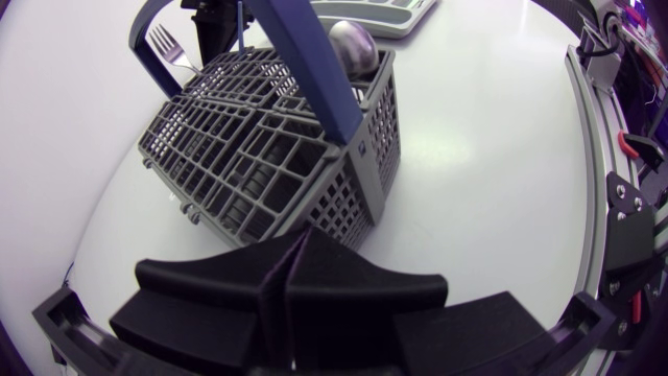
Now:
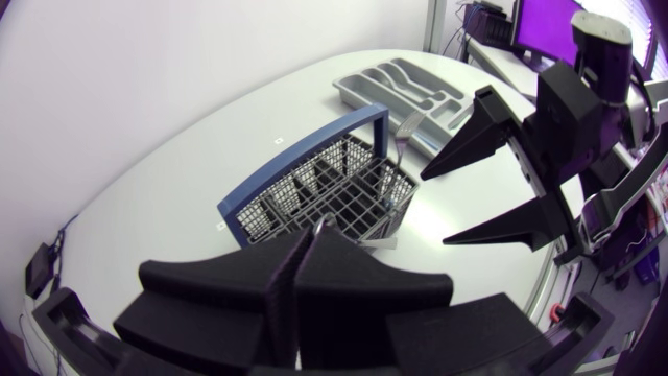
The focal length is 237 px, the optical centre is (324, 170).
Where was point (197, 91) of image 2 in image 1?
[141, 91]
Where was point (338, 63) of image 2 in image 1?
hidden
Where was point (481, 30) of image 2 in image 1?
out of view
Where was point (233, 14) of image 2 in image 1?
hidden
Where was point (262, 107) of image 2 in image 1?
hidden
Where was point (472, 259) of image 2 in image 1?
[486, 110]
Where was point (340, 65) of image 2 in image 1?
hidden
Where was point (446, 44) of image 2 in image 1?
out of view
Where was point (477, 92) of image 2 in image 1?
out of view
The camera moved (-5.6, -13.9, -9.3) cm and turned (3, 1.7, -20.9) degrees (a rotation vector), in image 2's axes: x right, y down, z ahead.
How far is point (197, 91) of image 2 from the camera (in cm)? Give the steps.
Match in image 1: (141, 91)
Lens distortion: too large to triangulate
Depth ≈ 58.4 cm
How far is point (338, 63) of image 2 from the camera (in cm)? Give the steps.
Match in image 1: hidden, so can't triangulate
Depth ≈ 77.8 cm
